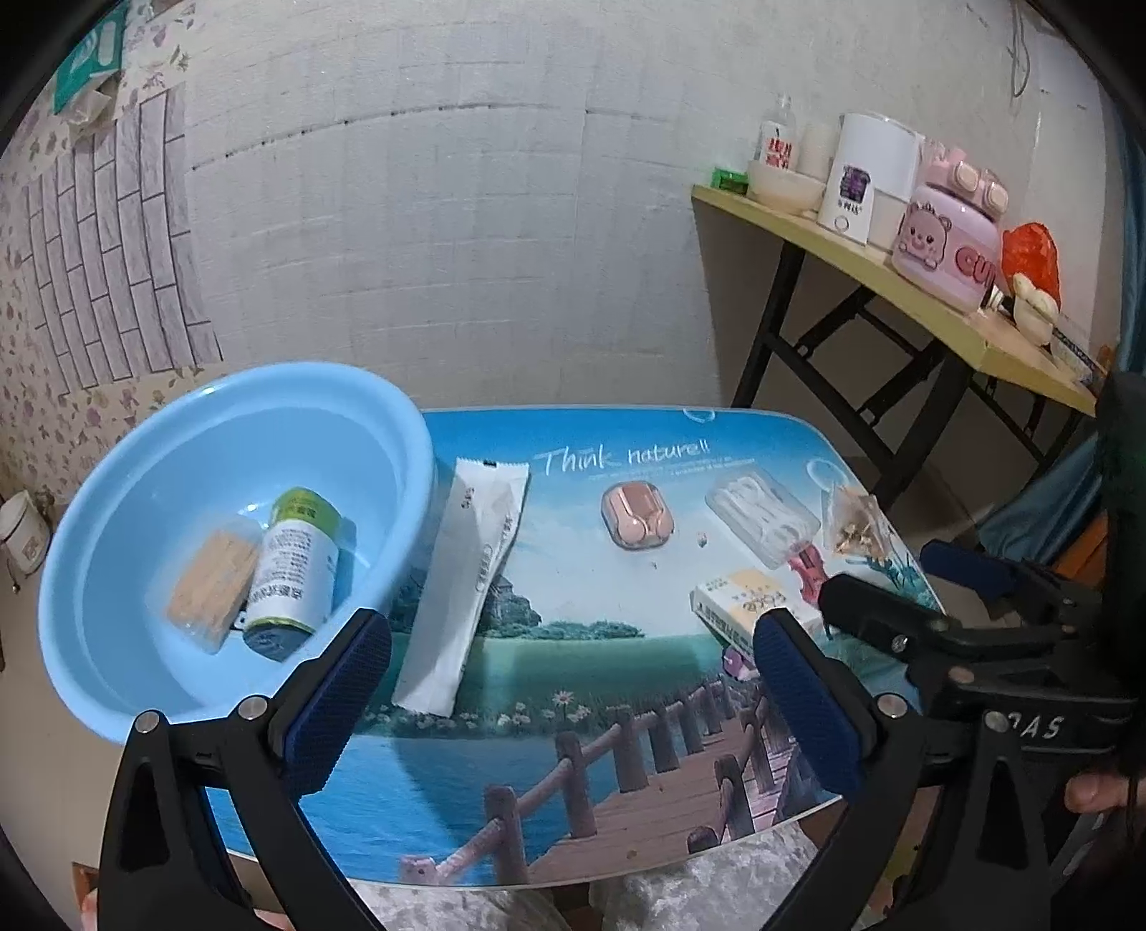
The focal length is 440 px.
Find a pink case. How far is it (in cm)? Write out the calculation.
Position in the image: (632, 516)
Edge pixels: (621, 483), (651, 547)
Span in the image = sqrt((651 - 621)**2 + (547 - 483)**2) = 71 px
Real span ~ 4.7 cm
Distance = focal length * real span / span in the image = 440 * 4.7 / 71 = 29.1 cm
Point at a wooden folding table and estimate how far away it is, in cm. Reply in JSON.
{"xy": [895, 287], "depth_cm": 29.1}
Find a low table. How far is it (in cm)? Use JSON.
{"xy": [609, 753], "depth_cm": 18.8}
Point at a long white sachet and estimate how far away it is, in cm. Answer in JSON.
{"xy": [468, 581], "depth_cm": 24.2}
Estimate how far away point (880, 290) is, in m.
0.311
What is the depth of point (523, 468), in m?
0.318
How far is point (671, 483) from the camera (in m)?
0.343
